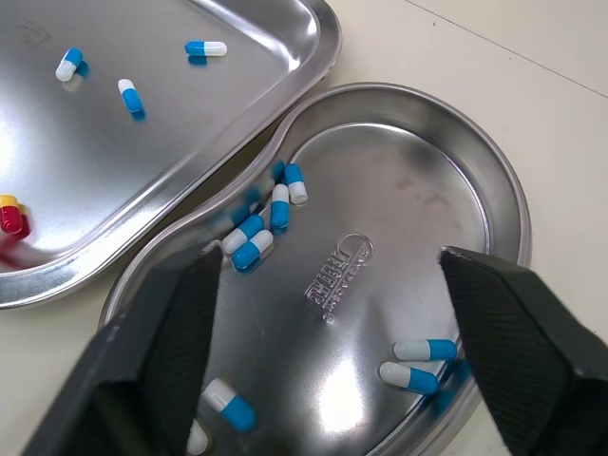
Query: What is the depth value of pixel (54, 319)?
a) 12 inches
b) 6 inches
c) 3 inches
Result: b
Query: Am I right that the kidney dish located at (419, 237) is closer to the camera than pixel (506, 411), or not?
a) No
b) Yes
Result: a
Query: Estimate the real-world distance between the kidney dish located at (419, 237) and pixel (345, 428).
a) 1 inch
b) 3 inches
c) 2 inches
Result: b
